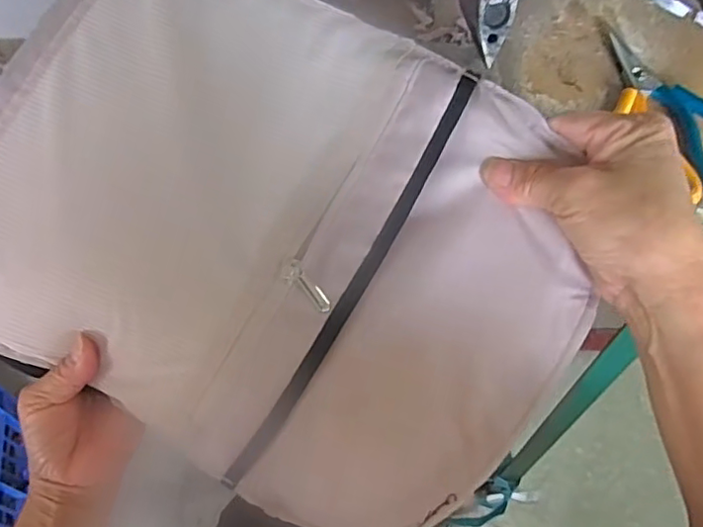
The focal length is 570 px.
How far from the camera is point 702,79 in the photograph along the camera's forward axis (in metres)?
0.497

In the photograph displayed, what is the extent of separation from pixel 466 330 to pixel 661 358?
0.285 feet

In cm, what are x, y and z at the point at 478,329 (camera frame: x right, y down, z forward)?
(6.5, 3.6, 31.4)

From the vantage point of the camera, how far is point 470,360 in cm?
31.4

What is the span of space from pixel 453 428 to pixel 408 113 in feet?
0.572

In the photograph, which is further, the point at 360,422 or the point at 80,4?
the point at 80,4

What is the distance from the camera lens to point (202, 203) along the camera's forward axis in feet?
1.038

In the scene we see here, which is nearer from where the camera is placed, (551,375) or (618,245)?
(618,245)

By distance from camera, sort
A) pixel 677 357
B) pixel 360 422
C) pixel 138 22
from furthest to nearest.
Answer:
pixel 138 22 → pixel 360 422 → pixel 677 357

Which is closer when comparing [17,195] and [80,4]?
[17,195]

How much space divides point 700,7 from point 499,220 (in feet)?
1.150

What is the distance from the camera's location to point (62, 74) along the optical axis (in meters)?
0.333

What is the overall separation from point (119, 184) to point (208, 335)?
10.2cm

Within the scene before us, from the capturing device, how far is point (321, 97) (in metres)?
0.341

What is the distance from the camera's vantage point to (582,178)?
0.934 ft

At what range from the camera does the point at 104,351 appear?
0.310 m

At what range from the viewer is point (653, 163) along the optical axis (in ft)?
0.912

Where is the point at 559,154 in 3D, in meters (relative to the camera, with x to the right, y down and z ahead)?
(0.105, -0.055, 0.318)

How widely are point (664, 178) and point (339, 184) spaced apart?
15.3 cm

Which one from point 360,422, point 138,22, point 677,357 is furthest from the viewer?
point 138,22

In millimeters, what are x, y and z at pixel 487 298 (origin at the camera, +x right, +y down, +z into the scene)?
(71, 19, 317)

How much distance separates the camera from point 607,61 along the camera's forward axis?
0.496m

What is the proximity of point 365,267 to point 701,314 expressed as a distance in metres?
0.150
